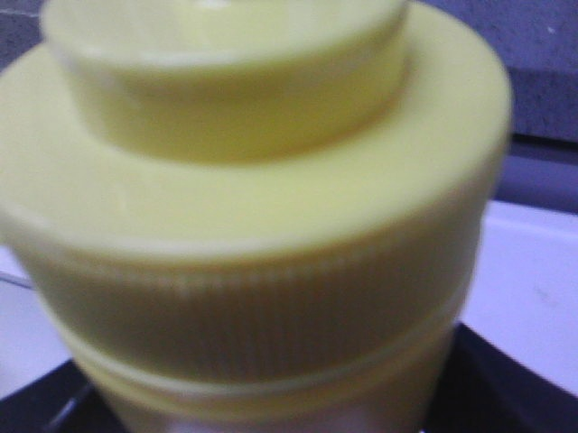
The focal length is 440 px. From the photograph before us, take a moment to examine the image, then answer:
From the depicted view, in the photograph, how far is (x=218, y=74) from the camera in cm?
6.7

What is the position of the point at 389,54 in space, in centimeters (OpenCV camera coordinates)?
(2.3, -3.3, 9.7)

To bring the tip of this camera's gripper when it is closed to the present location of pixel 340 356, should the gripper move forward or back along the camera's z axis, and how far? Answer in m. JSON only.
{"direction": "back", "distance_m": 0.043}

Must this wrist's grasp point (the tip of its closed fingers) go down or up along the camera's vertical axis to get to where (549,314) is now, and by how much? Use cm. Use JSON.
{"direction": "down", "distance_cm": 2.7}

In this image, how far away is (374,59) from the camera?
8.9 centimetres

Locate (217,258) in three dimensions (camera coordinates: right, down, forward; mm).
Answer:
(-9, 7, 59)

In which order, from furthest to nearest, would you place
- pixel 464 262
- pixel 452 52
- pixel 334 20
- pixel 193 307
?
pixel 464 262
pixel 452 52
pixel 334 20
pixel 193 307

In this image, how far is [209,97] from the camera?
0.07 m

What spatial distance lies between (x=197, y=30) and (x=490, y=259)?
0.25 m

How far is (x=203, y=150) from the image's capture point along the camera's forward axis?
2.73 inches

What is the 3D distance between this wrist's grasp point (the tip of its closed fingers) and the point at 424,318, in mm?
38

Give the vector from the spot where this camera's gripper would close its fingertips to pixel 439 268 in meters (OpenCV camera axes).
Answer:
(0.045, -0.012, 0.025)

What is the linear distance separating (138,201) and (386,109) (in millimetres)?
56

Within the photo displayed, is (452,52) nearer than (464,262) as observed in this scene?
Yes

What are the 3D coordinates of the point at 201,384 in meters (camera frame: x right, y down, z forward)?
(-0.013, 0.028, 0.069)

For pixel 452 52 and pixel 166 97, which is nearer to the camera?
pixel 166 97

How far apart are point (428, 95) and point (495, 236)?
0.19 m

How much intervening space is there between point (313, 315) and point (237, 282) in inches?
0.57

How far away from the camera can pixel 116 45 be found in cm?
7.6

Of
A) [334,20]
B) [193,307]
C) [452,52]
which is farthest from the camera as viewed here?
[452,52]

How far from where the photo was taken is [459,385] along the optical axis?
0.07 metres

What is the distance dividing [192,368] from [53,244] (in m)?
0.03

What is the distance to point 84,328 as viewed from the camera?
2.71 inches

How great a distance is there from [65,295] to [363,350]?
0.05 metres

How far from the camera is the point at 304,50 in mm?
74

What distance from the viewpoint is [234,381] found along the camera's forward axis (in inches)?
2.74

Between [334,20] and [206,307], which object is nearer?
[206,307]
